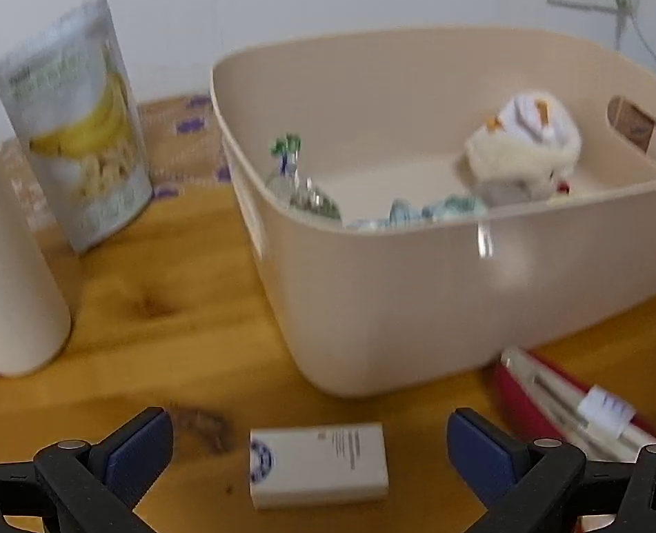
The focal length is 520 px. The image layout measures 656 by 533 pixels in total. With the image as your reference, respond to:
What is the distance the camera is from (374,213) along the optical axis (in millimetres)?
362

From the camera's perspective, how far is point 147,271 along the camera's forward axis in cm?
32.5

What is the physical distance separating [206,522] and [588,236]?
8.10 inches

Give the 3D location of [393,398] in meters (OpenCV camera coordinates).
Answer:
(0.034, 0.067, 0.254)

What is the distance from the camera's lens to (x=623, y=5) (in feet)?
1.941

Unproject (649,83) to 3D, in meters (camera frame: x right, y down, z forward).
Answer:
(0.234, -0.135, 0.305)

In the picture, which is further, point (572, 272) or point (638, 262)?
point (638, 262)

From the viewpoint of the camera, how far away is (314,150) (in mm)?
359

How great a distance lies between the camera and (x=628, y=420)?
19.3cm

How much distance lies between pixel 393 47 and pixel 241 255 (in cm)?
17.6

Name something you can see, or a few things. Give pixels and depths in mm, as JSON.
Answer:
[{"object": "small white rectangular box", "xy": [318, 465], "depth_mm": 212}, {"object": "white plush toy", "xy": [523, 152], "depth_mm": 337}, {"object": "beige plastic storage bin", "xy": [485, 283], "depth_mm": 194}, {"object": "round wooden table", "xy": [175, 338], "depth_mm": 284}]

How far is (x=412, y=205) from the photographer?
0.367 m

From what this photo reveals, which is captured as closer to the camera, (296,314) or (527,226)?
(527,226)

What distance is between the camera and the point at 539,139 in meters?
0.351

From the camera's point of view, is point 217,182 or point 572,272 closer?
point 572,272

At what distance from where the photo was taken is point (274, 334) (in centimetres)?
28.6

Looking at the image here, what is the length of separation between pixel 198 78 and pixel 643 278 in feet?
1.552

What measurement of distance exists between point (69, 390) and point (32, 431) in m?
0.033
